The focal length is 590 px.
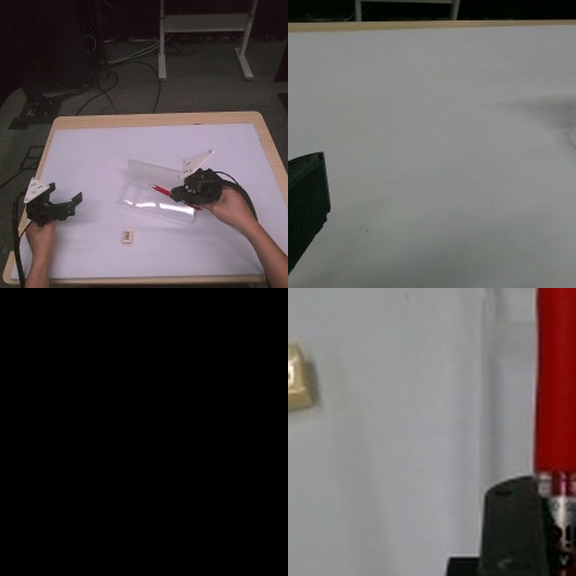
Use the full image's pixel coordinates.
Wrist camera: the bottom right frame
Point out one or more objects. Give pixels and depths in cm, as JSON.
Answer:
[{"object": "red pen", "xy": [566, 362], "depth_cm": 10.7}]

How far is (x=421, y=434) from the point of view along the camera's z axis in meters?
0.225

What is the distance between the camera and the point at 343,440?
22.8 cm

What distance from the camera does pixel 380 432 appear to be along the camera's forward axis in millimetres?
228

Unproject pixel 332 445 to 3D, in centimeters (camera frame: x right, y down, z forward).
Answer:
(-3.6, 0.6, 22.7)

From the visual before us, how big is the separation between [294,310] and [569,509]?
0.195m

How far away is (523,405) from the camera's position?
0.227 meters

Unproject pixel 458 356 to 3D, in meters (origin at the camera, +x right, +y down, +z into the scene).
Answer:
(0.012, -0.030, 0.240)

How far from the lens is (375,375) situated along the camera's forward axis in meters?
0.240

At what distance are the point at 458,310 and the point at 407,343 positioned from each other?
0.026m

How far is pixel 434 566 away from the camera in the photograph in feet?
0.657

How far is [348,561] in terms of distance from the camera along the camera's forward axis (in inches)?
8.07

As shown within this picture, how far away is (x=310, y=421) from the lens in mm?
233

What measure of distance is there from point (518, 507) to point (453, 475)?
127 mm
